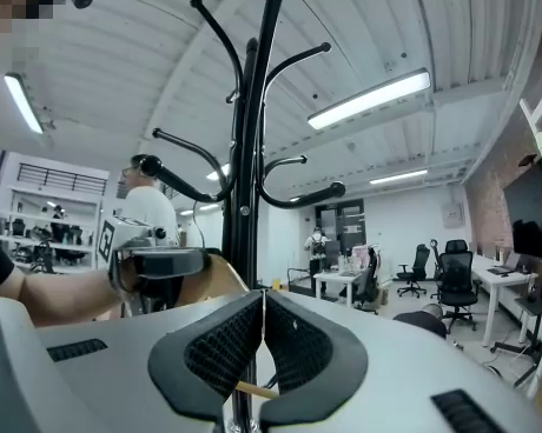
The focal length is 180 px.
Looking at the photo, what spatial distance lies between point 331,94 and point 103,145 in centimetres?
389.9

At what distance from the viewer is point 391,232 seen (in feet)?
14.537

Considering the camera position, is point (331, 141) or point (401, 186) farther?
point (401, 186)

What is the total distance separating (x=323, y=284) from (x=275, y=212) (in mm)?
2333

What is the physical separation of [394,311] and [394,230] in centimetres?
248.0

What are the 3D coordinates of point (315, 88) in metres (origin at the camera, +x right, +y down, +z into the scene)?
(0.496, -1.373, 1.631)

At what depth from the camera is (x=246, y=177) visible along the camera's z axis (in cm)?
22.4

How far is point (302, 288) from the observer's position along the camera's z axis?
9.281 feet

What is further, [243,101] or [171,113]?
[171,113]

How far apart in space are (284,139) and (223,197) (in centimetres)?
274.2

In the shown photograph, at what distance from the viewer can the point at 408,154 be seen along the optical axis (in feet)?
9.646

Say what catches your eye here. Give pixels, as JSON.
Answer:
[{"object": "thin wooden rod", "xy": [255, 390]}]

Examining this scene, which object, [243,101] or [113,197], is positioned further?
[113,197]

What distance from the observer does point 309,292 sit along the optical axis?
2782mm

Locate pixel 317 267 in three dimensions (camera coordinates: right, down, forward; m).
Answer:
(0.767, 0.846, 2.850)

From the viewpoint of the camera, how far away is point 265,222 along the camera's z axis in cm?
452.2

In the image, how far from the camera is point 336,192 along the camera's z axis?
0.219m

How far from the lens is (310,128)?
2.385m
